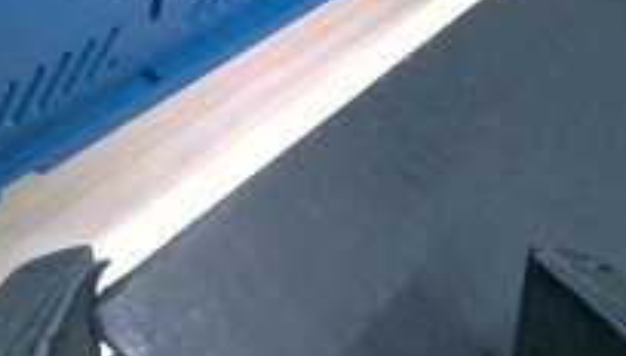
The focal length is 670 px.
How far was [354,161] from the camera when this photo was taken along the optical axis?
0.120 metres

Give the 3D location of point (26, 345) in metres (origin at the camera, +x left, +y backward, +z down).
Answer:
(0.031, -0.067, 0.018)

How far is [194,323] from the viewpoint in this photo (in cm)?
9.6

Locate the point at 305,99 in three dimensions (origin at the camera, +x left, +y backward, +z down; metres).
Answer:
(0.003, -0.183, -0.021)

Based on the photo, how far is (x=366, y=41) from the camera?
20.5 cm

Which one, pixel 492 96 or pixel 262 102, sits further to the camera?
pixel 262 102

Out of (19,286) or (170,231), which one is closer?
(19,286)

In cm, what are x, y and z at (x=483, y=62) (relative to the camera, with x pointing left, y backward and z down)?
(-3.6, -15.0, -2.4)

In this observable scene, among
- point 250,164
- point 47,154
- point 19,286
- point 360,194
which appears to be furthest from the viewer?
point 250,164

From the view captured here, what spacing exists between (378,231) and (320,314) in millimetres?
20

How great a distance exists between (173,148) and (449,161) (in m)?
0.068

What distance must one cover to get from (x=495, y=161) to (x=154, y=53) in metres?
0.084

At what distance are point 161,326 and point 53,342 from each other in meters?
0.019

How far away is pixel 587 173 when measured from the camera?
0.424ft

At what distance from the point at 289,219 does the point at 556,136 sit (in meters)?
0.057

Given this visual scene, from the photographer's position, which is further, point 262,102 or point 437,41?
point 262,102

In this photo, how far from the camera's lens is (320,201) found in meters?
0.116

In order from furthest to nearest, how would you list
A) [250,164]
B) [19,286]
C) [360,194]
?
[250,164] → [360,194] → [19,286]

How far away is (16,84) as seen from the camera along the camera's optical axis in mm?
125

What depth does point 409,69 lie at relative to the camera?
139mm

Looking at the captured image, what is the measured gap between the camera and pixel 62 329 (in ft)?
0.246

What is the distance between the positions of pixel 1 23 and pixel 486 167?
3.43 inches

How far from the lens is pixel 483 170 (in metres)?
0.121
